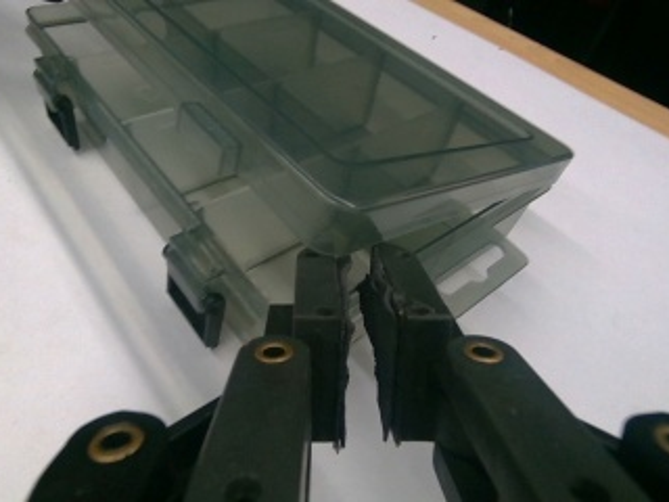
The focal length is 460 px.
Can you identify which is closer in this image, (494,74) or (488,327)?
(488,327)

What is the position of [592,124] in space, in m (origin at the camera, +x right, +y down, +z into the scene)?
(0.163, -0.080, 0.294)

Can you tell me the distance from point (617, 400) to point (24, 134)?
265mm

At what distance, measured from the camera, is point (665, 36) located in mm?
1468

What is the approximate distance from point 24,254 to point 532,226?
21.4 centimetres

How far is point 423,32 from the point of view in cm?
34.7

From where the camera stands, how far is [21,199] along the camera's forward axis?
0.175 metres

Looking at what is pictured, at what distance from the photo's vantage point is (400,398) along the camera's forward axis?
0.260 ft

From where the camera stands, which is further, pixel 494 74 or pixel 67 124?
pixel 494 74

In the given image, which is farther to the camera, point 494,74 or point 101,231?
point 494,74

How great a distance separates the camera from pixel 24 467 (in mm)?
115

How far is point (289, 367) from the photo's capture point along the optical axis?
0.216ft

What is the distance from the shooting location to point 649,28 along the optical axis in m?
1.458

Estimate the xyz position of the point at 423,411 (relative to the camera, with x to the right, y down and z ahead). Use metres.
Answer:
(0.015, 0.028, 0.079)

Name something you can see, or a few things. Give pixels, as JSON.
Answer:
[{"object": "box", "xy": [291, 116]}]

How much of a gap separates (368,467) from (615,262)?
0.152m

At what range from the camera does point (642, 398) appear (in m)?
0.164

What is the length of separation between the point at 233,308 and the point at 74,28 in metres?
0.158
